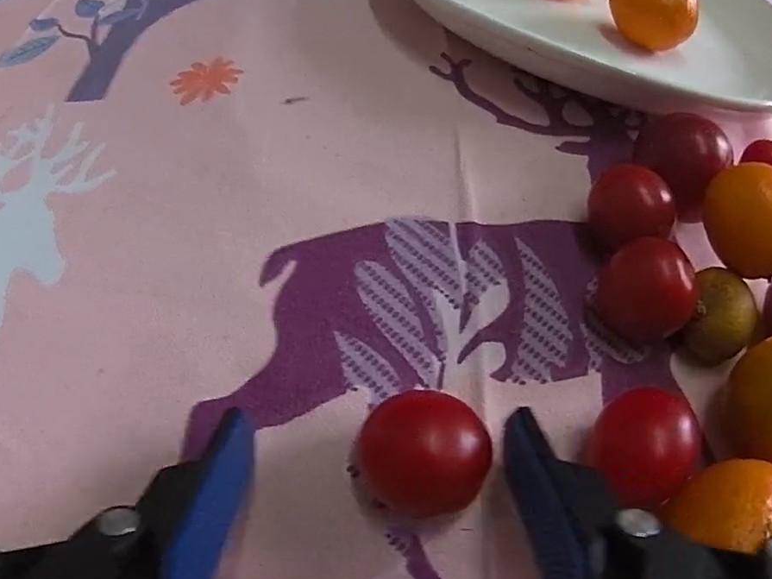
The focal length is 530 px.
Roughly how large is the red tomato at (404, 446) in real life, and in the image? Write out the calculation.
Physical span ≈ 3.0 cm
Opposite edges: (360, 426), (483, 482)
Span in the image = √((483 − 360)² + (482 − 426)²) = 135 px
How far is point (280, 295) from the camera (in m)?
0.15
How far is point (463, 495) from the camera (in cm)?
10.9
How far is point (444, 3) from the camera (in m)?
0.19
